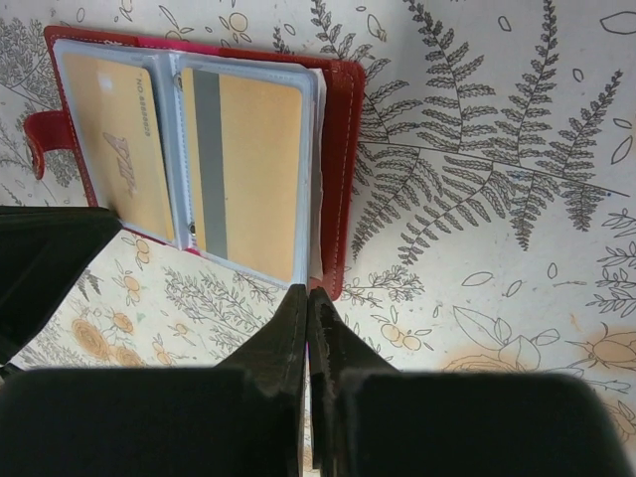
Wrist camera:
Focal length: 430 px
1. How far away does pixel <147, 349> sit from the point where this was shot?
Approximately 29.9 centimeters.
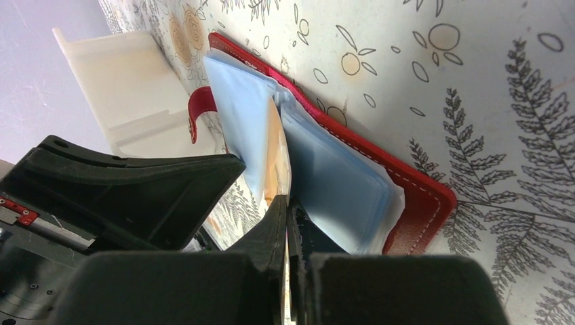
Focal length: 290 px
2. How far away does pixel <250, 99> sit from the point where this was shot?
Approximately 15.6 centimeters.
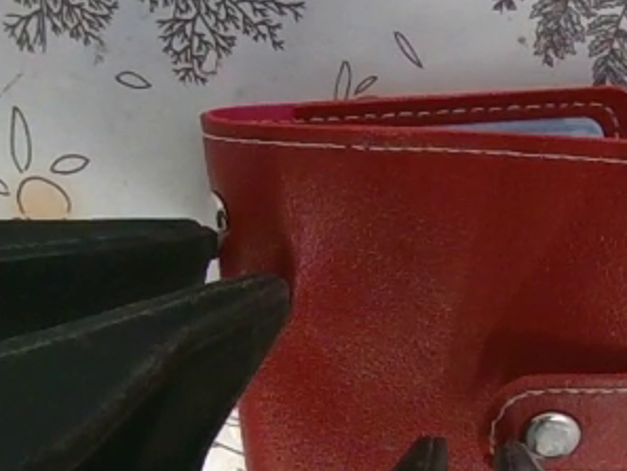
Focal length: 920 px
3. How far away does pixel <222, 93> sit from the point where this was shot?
Approximately 16.4 centimeters.
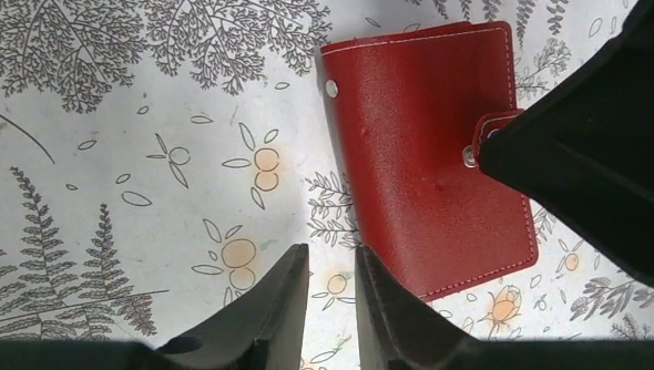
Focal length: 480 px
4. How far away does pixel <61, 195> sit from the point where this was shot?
Approximately 15.7 centimeters.
